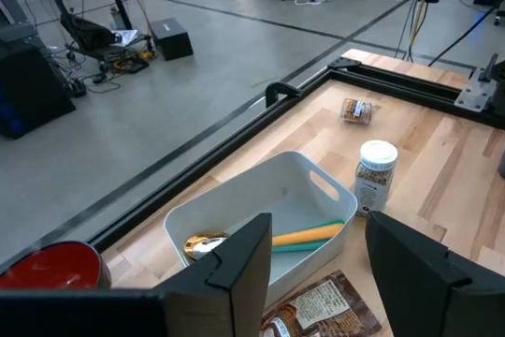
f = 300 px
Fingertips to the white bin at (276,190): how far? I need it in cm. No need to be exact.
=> I estimate 33 centimeters.
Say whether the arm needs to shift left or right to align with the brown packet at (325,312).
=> Hmm, right.
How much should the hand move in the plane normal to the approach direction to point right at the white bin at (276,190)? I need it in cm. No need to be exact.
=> Move the gripper 4 centimeters left and 12 centimeters down.
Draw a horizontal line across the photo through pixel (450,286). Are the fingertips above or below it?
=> In the photo, the fingertips are above pixel (450,286).
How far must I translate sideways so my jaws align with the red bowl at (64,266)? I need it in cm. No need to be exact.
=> My estimate is 27 centimeters left.
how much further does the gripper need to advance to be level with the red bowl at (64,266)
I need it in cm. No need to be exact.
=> 19 centimeters more.
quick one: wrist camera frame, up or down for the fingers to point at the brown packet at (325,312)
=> Down from the camera's view.
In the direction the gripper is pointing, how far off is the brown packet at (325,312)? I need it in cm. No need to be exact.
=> Approximately 16 centimeters.
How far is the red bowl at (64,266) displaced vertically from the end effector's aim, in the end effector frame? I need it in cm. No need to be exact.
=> Estimate: 16 centimeters down.
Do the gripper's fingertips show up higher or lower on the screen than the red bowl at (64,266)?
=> In the 2D image, the gripper's fingertips appear higher than the red bowl at (64,266).
